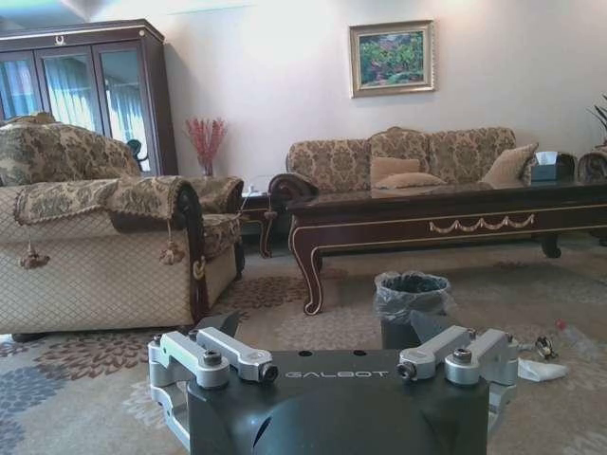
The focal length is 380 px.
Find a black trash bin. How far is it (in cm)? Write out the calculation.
Location: (429, 294)
Edges: (376, 311), (447, 308)
Size in pixels = √((447 - 376)² + (311 - 308)²) = 71 px
Real size ≈ 21.1 cm
Distance = focal length · real size / size in pixels = 380 · 21.1 / 71 = 112.9 cm
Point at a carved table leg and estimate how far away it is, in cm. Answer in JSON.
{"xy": [551, 248], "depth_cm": 237.1}
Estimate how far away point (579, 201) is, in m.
1.616
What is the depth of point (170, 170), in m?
3.597
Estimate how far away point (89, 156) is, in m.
1.886
